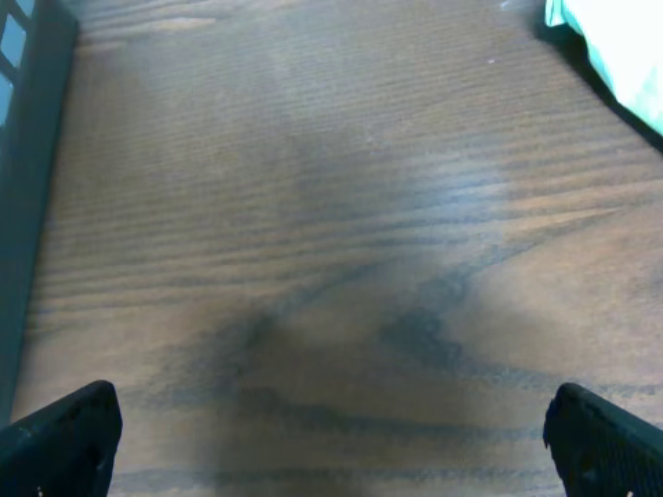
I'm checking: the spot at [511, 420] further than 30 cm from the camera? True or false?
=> False
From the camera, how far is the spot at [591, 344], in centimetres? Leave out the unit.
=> 17.3
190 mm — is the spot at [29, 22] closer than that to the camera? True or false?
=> False
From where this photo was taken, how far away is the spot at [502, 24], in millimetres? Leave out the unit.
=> 241
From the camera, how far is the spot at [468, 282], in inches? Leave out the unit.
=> 7.5
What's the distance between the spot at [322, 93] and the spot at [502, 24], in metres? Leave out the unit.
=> 0.104
